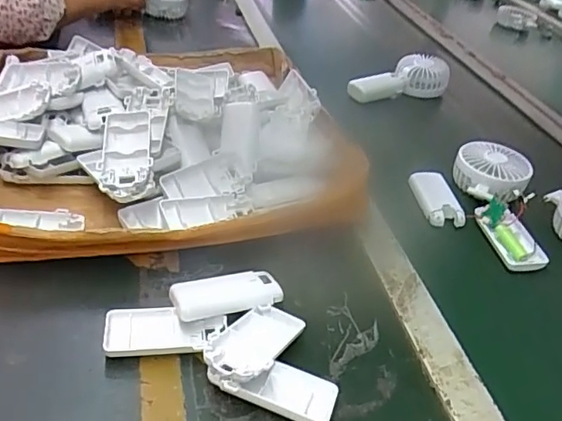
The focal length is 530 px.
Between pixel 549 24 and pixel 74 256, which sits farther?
pixel 549 24

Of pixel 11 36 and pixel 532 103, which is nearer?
pixel 11 36

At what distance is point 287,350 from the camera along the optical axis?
1.374 feet

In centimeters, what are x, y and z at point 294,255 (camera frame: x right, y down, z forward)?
(1.3, 4.3, 51.1)

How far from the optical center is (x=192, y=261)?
503mm

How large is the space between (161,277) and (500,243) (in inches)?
14.52

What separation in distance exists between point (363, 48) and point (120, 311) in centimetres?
105.1

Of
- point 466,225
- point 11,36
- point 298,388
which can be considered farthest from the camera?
point 11,36

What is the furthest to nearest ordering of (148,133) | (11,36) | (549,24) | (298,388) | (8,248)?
(549,24) > (11,36) > (148,133) > (8,248) > (298,388)

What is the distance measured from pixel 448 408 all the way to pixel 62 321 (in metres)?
0.32

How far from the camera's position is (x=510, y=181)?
24.40 inches

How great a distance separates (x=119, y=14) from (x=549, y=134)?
0.74 m

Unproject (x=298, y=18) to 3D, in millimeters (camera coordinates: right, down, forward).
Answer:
(41, -449, 1235)

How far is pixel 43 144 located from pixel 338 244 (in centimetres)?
31.3

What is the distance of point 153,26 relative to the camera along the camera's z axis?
0.96 m

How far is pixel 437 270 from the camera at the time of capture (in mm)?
621

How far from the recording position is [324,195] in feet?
1.76

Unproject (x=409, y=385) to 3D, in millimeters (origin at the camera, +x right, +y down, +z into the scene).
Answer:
(103, 141, 428)

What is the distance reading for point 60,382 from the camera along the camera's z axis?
15.35 inches

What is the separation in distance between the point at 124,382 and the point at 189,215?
6.93 inches

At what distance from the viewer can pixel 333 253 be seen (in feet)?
1.69

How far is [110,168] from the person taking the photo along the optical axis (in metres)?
0.52

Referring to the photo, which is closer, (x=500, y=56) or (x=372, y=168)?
(x=372, y=168)
